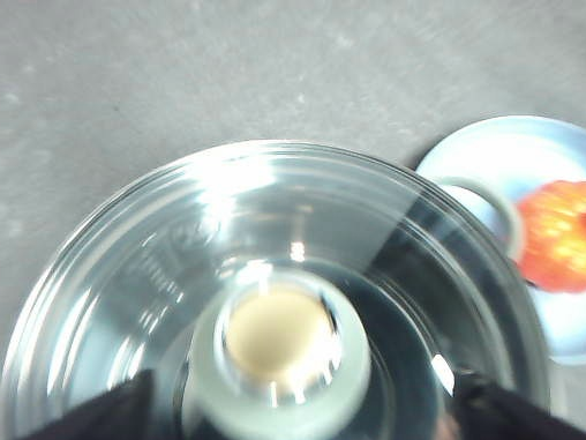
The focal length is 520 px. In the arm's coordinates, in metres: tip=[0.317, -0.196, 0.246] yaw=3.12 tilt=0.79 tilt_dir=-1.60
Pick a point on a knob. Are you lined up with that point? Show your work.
Knob: pixel (276, 362)
Spot straight below the gripper: (304, 425)
Error right in the image ~ -0.010 m
Error up in the image ~ 0.018 m
Image right, in the arm's axes = (cos(yaw), sin(yaw)) = (cos(3.12), sin(3.12)) = (-1.000, 0.022)
Image up, in the arm's axes = (-sin(yaw), cos(yaw)) = (-0.022, -1.000)
Move = error right * image right + error up * image up = -0.010 * (-1.000, 0.022) + 0.018 * (-0.022, -1.000) = (0.010, -0.018) m
Target = tip + move = (0.317, -0.196) + (0.010, -0.018) = (0.327, -0.214) m
Distance to move = sqrt(0.010**2 + (-0.018)**2) = 0.021 m
Lined up (within 0.02 m)? 0.021 >= 0.02, so no
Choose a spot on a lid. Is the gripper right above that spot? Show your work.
Lid: pixel (135, 300)
Spot straight below the gripper: (304, 425)
Error right in the image ~ -0.094 m
Error up in the image ~ 0.079 m
Image right, in the arm's axes = (cos(yaw), sin(yaw)) = (cos(3.12), sin(3.12)) = (-1.000, 0.022)
Image up, in the arm's axes = (-sin(yaw), cos(yaw)) = (-0.022, -1.000)
Move = error right * image right + error up * image up = -0.094 * (-1.000, 0.022) + 0.079 * (-0.022, -1.000) = (0.092, -0.081) m
Target = tip + move = (0.317, -0.196) + (0.092, -0.081) = (0.409, -0.277) m
Distance to move = sqrt(0.092**2 + (-0.081)**2) = 0.123 m
Lined up (within 0.02 m)? 0.123 >= 0.02, so no
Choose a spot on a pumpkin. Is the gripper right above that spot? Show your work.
Pumpkin: pixel (576, 236)
Spot straight below the gripper: (304, 425)
Error right in the image ~ 0.180 m
Error up in the image ~ 0.138 m
Image right, in the arm's axes = (cos(yaw), sin(yaw)) = (cos(3.12), sin(3.12)) = (-1.000, 0.022)
Image up, in the arm's axes = (-sin(yaw), cos(yaw)) = (-0.022, -1.000)
Move = error right * image right + error up * image up = 0.180 * (-1.000, 0.022) + 0.138 * (-0.022, -1.000) = (-0.183, -0.134) m
Target = tip + move = (0.317, -0.196) + (-0.183, -0.134) = (0.134, -0.330) m
Distance to move = sqrt((-0.183)**2 + (-0.134)**2) = 0.227 m
Lined up (within 0.02 m)? 0.227 >= 0.02, so no
